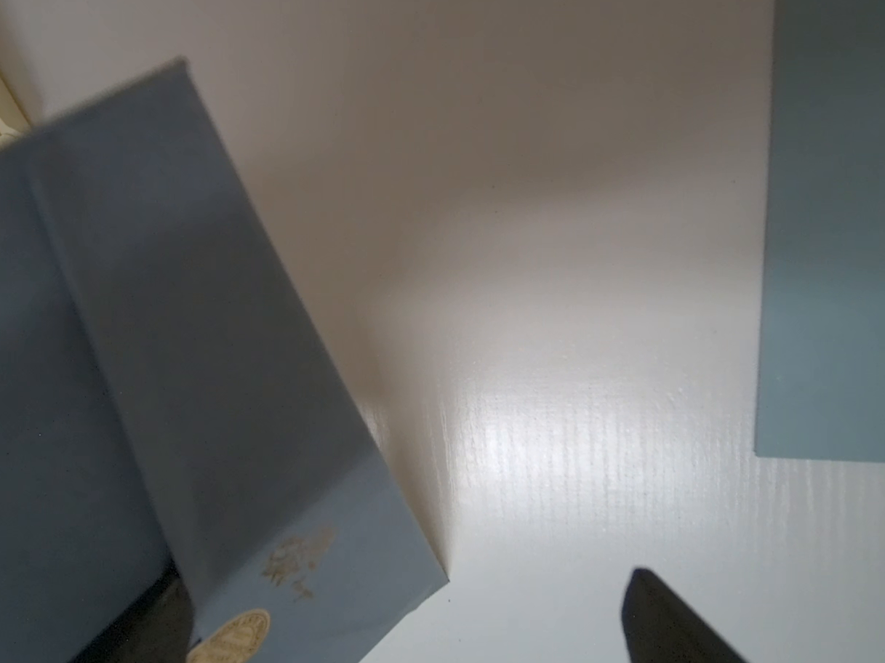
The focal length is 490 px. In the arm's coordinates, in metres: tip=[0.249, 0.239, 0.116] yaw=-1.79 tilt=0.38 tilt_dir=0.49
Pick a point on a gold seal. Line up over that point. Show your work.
Gold seal: pixel (218, 656)
Spot straight below the gripper: (471, 407)
Gap right in the picture ≈ -0.051 m
Gap up in the picture ≈ -0.033 m
Picture right, in the arm's axes = (cos(yaw), sin(yaw)) = (cos(-1.79), sin(-1.79)) = (-0.217, -0.976)
Picture up, in the arm's axes = (-sin(yaw), cos(yaw)) = (0.976, -0.217)
Move = gap right * picture right + gap up * picture up = -0.051 * (-0.217, -0.976) + (-0.033) * (0.976, -0.217) = (-0.021, 0.057) m
Target = tip + move = (0.249, 0.239) + (-0.021, 0.057) = (0.228, 0.296) m
Distance to move = sqrt((-0.021)^2 + 0.057^2) = 0.061 m
Lined up before moving (within 0.02 m)? 0.061 >= 0.02, so no
